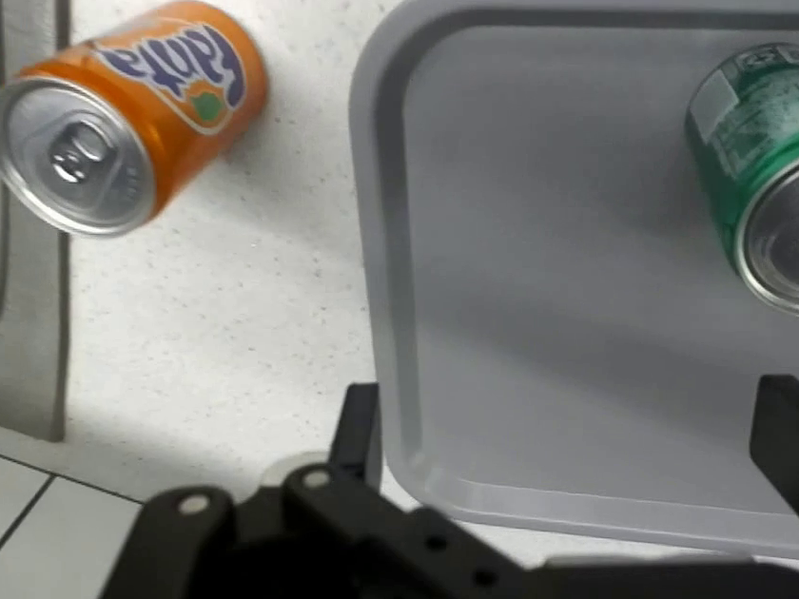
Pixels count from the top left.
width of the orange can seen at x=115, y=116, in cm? Close to 5.6 cm.
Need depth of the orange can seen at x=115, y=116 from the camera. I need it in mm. Looks like 210 mm.
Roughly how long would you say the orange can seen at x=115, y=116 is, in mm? 110 mm or so.
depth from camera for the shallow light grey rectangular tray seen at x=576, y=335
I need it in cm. Somewhere near 35.1 cm.
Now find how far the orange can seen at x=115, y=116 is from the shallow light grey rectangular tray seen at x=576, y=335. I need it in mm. approx 229 mm
